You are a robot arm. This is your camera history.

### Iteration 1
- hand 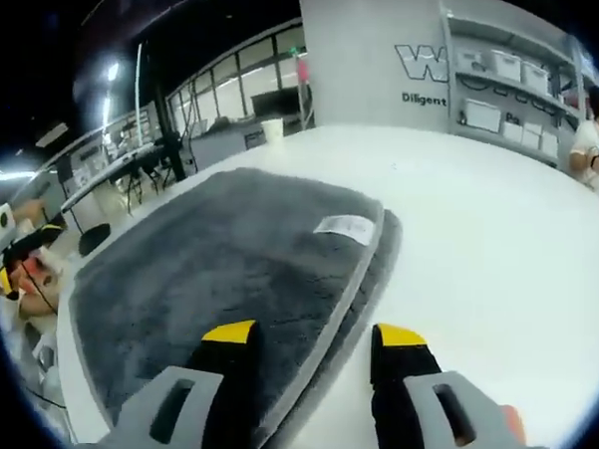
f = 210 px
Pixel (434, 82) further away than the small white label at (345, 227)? yep
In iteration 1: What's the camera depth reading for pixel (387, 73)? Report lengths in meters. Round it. That's 1.8 meters.
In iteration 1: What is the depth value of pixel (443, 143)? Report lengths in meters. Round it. Its depth is about 0.5 meters.

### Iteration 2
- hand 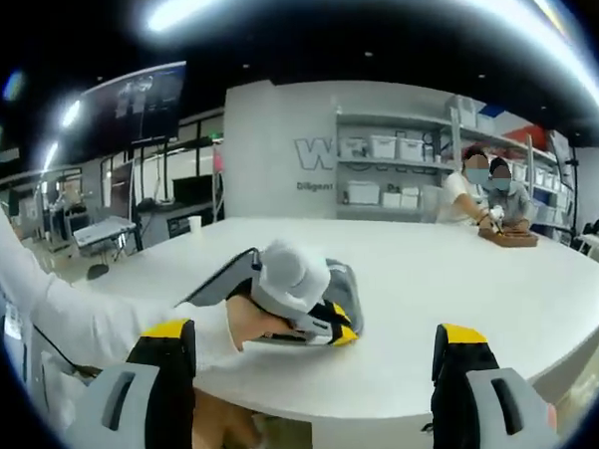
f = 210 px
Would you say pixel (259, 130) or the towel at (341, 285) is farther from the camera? That's pixel (259, 130).
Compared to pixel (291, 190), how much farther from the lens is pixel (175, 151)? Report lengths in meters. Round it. That's about 0.7 meters.
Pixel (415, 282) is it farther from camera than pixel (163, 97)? nope

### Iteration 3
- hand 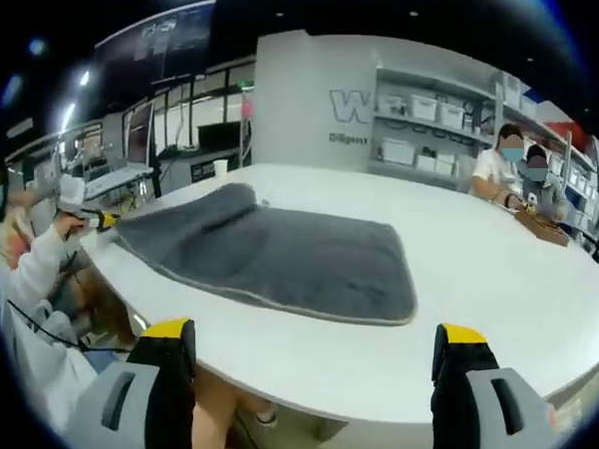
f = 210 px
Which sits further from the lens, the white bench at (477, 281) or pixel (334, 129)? Pixel (334, 129), by depth.
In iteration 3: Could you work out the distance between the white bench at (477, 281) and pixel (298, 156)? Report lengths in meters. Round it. The distance is about 2.9 meters.
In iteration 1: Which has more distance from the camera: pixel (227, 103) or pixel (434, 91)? Pixel (227, 103) is more distant.
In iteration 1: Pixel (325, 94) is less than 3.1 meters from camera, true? yep
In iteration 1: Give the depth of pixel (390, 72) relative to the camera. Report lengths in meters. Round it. That's 1.8 meters.
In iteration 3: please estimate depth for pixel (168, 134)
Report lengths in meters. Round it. Maybe 3.9 meters.
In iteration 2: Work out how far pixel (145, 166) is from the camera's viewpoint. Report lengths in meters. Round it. Roughly 3.9 meters from the viewpoint.
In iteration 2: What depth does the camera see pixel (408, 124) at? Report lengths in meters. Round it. About 2.3 meters from the camera.
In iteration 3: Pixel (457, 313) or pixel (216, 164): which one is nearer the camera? Going with pixel (457, 313).
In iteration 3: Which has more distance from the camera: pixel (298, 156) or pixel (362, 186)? Looks like pixel (298, 156).
